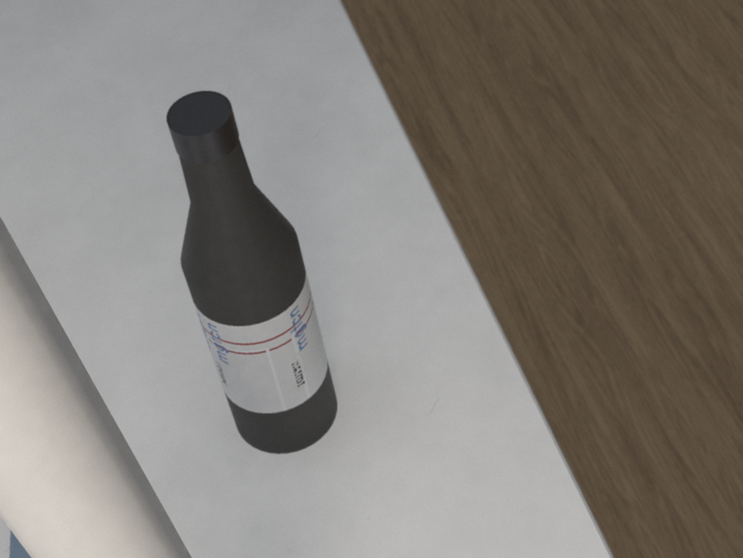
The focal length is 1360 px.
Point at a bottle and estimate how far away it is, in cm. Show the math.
Pixel: (249, 286)
Opposite edges: (190, 290), (301, 252)
Span in the image = √((301 - 190)² + (290 - 252)²) = 117 px
Physical span ≈ 5.8 cm
Depth = focal length × physical span / span in the image = 1360 × 5.8 / 117 = 67.4 cm
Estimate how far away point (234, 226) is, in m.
0.64
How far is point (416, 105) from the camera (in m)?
2.29
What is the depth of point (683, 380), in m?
1.86
